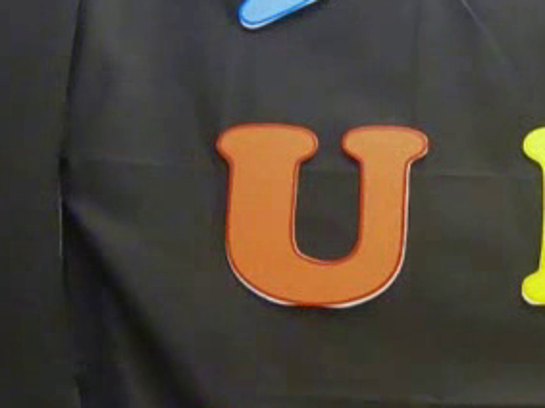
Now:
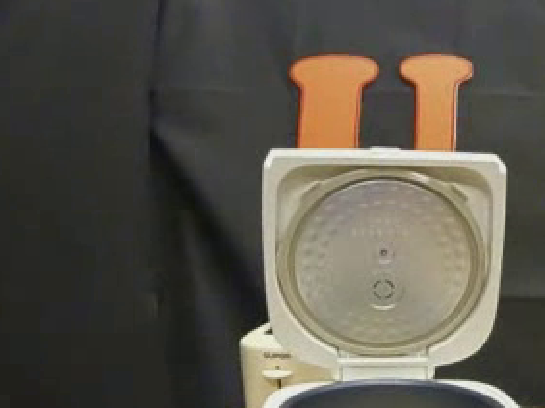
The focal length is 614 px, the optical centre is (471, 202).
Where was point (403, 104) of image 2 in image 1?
[346, 186]
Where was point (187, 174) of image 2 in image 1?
[106, 258]
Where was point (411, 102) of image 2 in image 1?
[355, 184]
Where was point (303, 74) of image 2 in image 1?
[232, 146]
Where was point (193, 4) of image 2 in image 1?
[113, 58]
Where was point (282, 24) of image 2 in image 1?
[210, 84]
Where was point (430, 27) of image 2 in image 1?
[380, 92]
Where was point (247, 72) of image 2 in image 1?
[170, 141]
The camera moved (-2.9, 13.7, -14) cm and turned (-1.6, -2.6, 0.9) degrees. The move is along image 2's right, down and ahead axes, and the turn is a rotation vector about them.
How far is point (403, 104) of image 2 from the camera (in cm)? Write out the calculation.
In image 1: (346, 186)
Lens distortion: too large to triangulate
Depth by eye ≈ 104.7 cm
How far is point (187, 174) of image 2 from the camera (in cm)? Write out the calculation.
In image 1: (106, 258)
Lens distortion: too large to triangulate
Depth by eye ≈ 99.4 cm
